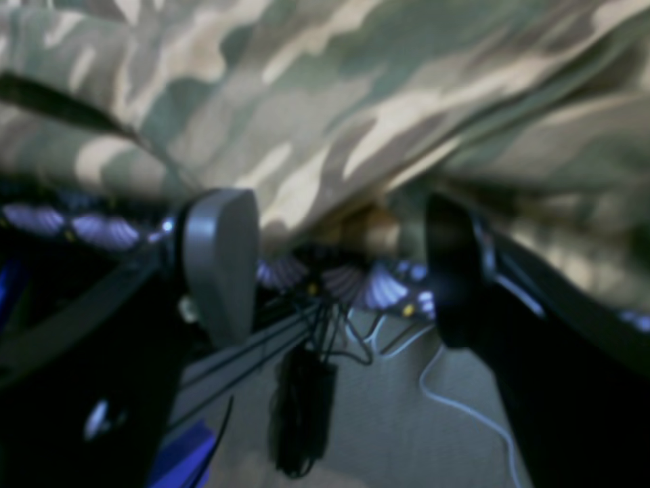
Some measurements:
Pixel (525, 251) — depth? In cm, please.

About 8.0 cm.

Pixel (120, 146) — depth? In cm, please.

About 15.3 cm.

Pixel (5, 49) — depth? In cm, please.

About 17.5 cm.

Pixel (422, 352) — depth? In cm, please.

About 85.8 cm.

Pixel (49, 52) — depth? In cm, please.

About 16.7 cm.

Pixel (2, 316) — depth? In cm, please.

About 20.7 cm.

